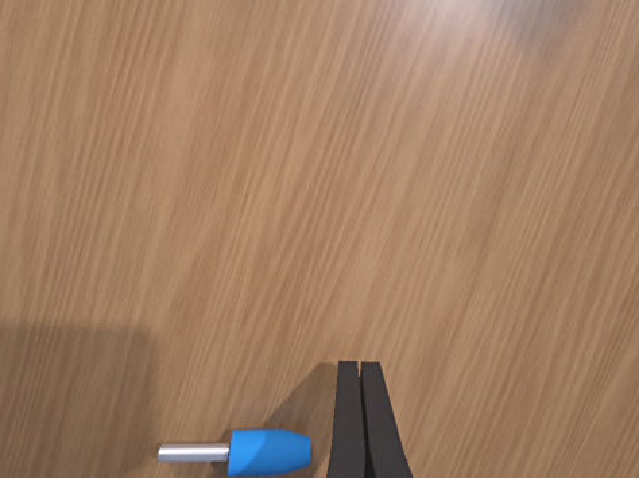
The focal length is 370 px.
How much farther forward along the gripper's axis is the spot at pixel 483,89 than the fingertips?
3 cm.

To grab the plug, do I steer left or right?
Left.

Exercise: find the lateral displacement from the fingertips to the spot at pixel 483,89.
3 cm right.

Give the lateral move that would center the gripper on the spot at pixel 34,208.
8 cm left.

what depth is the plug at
9 cm.

